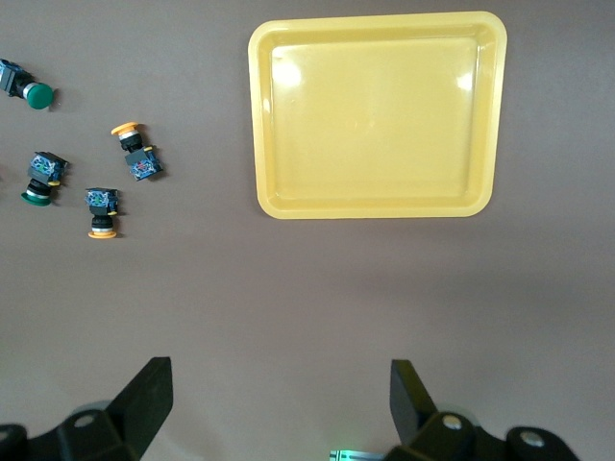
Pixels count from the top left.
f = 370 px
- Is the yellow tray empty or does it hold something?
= Empty
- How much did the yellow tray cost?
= The photo can't show what the tray cost.
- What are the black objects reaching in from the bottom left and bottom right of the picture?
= They are the fingers of a gripper.
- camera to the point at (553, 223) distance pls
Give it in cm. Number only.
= 55.2
